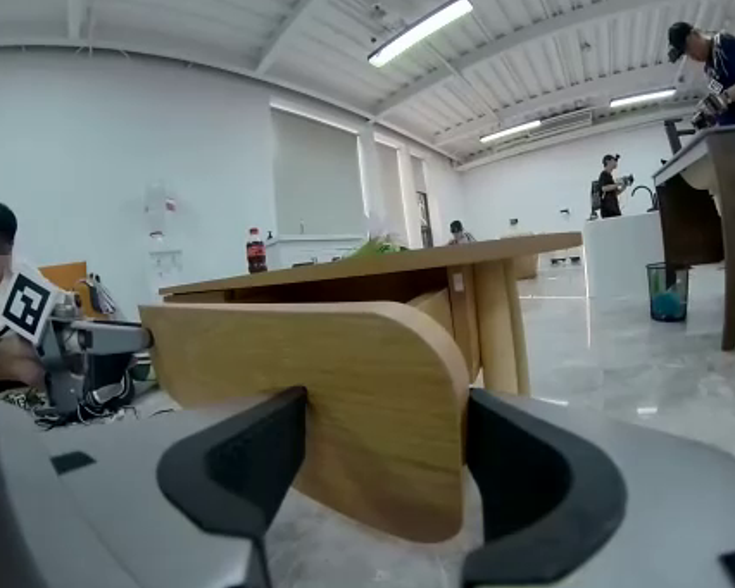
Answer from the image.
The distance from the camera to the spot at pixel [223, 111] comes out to 7 ft.
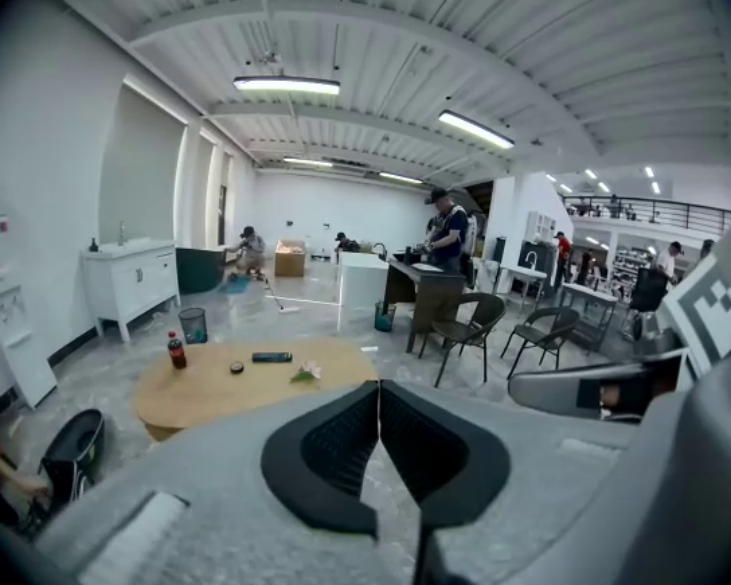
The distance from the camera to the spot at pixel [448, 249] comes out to 7 ft.
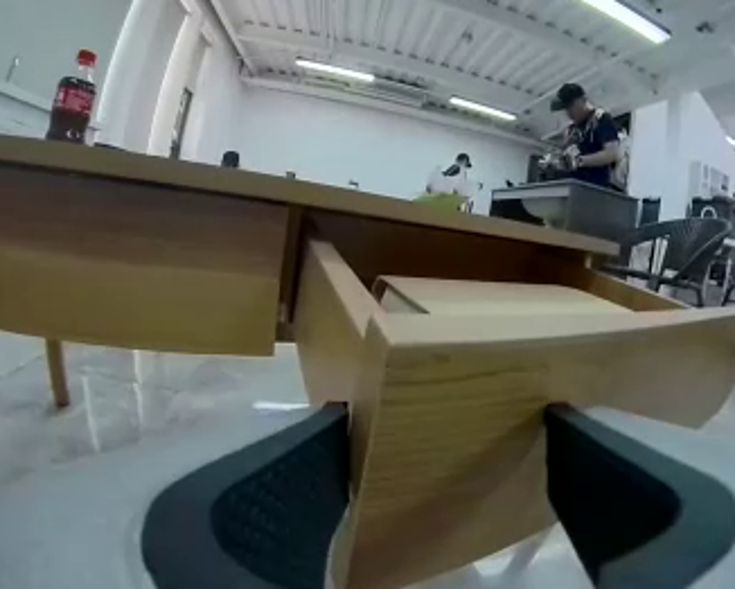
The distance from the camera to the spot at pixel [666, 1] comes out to 5 ft.
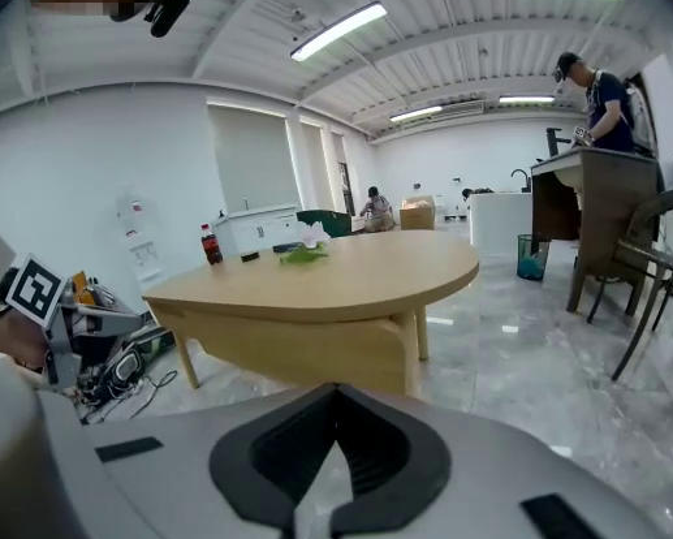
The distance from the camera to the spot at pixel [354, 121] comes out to 14 ft.
